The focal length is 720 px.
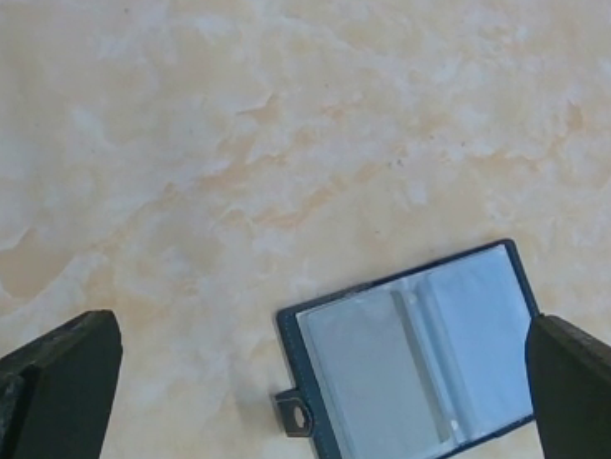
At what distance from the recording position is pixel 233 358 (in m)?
0.363

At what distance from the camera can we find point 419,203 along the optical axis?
0.419 meters

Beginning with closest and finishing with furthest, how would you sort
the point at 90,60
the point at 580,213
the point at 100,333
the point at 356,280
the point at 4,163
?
the point at 100,333 < the point at 4,163 < the point at 90,60 < the point at 356,280 < the point at 580,213

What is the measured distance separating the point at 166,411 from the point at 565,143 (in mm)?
301

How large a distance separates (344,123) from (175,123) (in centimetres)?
9.7

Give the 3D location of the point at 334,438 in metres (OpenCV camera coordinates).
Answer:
(0.015, 0.107, 0.365)

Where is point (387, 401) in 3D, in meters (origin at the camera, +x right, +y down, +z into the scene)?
(0.043, 0.091, 0.376)

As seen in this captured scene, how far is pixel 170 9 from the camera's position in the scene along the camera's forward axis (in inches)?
15.43

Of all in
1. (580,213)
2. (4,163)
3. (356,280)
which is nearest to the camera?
(4,163)

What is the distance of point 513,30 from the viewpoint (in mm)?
471

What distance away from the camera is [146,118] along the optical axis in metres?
0.375

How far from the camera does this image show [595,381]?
0.356 ft

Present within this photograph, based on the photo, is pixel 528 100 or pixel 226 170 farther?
pixel 528 100

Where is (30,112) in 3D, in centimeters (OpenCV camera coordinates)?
(-13.5, -5.8, 35.6)

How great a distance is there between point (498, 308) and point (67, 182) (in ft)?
0.804

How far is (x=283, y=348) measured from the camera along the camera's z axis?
0.373 meters

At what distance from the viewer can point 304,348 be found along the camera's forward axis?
371 mm

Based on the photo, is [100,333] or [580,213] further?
[580,213]

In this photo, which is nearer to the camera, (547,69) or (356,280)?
(356,280)

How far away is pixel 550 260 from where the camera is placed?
0.442m

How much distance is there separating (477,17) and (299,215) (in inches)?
7.33

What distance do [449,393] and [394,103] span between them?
0.558ft

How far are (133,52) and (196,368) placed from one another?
0.168 m
